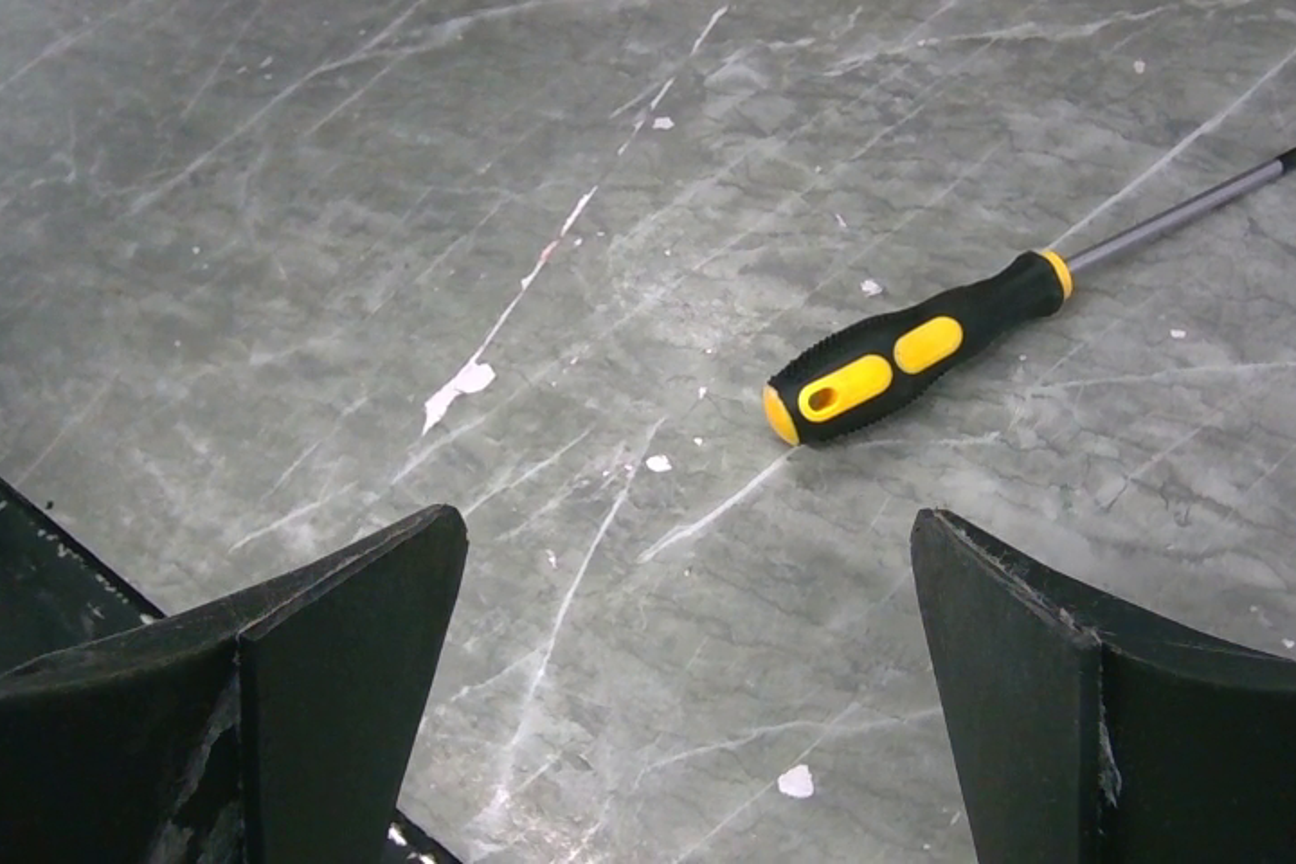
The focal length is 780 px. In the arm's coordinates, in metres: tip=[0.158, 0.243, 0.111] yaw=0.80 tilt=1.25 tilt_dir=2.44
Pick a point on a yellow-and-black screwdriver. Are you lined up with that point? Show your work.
Yellow-and-black screwdriver: at (859, 377)
Going straight down, the gripper lands at: (769, 606)
Offset right in the image ≈ 0.033 m
Offset up in the image ≈ 0.061 m
Image right, in the arm's axes = (cos(yaw), sin(yaw)) = (cos(0.80), sin(0.80)) = (0.697, 0.717)
Image up, in the arm's axes = (-sin(yaw), cos(yaw)) = (-0.717, 0.697)
Move = offset right × image right + offset up × image up = 0.033 × (0.697, 0.717) + 0.061 × (-0.717, 0.697) = (-0.021, 0.066) m
Target = tip + move = (0.158, 0.243) + (-0.021, 0.066) = (0.137, 0.309) m
Length of the move = √((-0.021)² + 0.066²) = 0.069 m
Lined up (within 0.02 m)? 0.069 ≥ 0.02, so no
